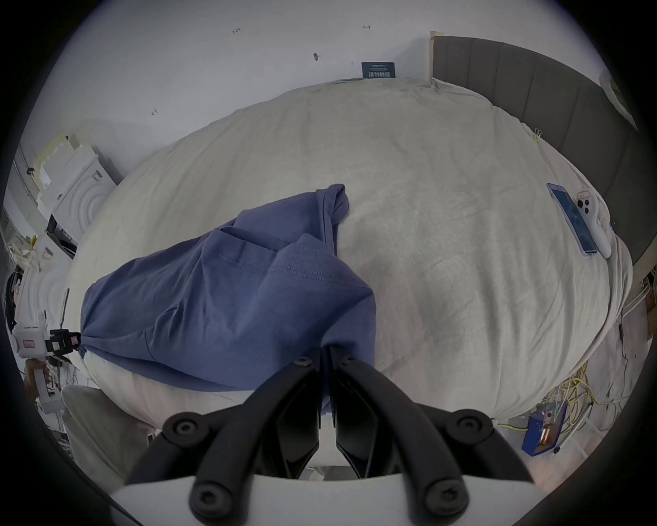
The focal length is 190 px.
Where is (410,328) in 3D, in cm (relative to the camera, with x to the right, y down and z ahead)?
(6.4, 5.2, 14.1)

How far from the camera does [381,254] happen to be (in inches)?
6.95

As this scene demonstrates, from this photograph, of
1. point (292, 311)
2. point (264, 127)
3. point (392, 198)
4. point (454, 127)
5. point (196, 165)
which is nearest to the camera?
point (292, 311)

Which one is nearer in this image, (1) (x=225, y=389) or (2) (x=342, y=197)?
(1) (x=225, y=389)

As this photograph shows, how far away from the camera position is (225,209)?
249 mm

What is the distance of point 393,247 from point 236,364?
6.81 inches

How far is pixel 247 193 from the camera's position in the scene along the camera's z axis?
256 mm

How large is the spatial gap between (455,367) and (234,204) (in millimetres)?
317

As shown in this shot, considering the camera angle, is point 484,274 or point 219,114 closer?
point 484,274

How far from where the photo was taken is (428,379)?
11.9 cm

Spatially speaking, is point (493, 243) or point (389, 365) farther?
point (493, 243)

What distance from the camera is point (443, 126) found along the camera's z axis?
11.21 inches

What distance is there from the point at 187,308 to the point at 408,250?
0.733 feet

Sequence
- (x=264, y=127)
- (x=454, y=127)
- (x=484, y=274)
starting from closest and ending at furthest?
(x=484, y=274), (x=454, y=127), (x=264, y=127)

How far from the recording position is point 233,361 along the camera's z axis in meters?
0.134

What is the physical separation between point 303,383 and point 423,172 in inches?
10.60

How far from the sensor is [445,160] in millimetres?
232

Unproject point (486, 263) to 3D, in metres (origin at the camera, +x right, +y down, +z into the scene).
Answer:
(0.157, 0.000, 0.152)

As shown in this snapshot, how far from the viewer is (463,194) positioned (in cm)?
19.7

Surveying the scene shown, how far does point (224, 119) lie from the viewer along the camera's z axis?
0.648 m

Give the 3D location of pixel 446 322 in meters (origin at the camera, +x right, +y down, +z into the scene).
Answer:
(0.096, 0.049, 0.137)

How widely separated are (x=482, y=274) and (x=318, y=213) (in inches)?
6.65

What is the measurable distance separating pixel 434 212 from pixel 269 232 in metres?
0.176
